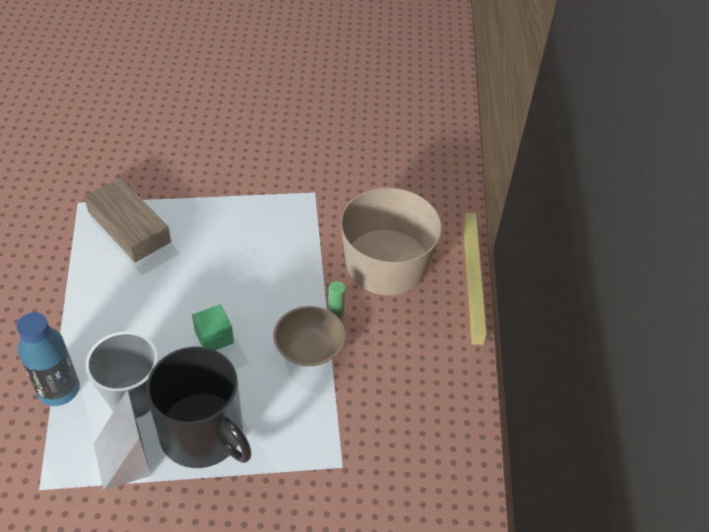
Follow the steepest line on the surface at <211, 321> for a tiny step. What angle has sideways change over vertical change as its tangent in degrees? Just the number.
90
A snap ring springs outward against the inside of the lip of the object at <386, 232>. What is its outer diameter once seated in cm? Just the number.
12
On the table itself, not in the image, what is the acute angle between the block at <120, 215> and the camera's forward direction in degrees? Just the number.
44
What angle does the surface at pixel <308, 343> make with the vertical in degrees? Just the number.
90
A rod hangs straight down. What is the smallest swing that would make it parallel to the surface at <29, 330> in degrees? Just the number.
88
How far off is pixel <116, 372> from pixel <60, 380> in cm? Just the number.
6
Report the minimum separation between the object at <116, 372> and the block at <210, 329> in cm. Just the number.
6
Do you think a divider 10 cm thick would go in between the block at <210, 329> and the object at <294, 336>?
No.
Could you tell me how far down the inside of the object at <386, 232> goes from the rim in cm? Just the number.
7
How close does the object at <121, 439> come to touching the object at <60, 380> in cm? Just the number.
6
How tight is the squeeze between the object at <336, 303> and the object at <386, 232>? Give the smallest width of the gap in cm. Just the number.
4
